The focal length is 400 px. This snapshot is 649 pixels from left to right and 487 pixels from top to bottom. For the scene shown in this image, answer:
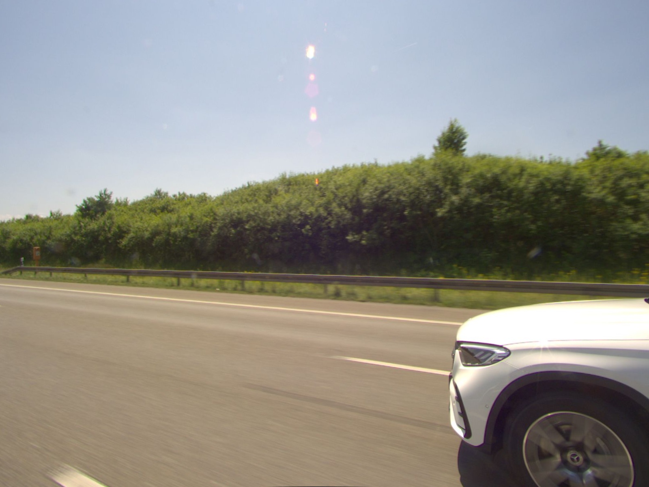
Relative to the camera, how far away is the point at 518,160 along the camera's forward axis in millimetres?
21084

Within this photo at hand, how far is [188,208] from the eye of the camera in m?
36.7

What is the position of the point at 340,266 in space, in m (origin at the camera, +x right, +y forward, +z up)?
(0.95, 24.35, -1.33)

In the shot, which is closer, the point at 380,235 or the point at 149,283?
the point at 149,283

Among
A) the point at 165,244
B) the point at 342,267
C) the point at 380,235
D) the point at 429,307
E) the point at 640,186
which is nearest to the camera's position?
the point at 429,307

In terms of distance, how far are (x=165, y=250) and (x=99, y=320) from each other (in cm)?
2736

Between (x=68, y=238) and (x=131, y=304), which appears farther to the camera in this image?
(x=68, y=238)

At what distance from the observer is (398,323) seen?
8.82m

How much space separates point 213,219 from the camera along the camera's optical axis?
29.6 metres

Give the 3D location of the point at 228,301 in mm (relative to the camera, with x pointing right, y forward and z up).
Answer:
(-3128, 12835, -1800)

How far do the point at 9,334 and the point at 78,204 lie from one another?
38.7 metres

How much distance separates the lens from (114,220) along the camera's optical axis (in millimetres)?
37547

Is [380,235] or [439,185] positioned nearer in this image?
[439,185]

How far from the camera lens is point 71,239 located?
3940cm

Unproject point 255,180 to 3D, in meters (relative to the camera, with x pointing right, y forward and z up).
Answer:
(-6.91, 39.89, 6.04)

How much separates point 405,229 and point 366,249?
3294 millimetres

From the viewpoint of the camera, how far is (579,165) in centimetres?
2249

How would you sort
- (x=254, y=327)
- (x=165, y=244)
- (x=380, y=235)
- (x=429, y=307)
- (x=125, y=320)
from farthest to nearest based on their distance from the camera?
(x=165, y=244)
(x=380, y=235)
(x=429, y=307)
(x=125, y=320)
(x=254, y=327)

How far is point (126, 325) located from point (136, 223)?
2883cm

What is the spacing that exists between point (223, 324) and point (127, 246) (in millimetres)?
29355

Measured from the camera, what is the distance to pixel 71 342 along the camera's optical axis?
669 cm

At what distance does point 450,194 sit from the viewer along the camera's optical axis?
20.7 meters

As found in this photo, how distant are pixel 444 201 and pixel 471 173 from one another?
1997 millimetres
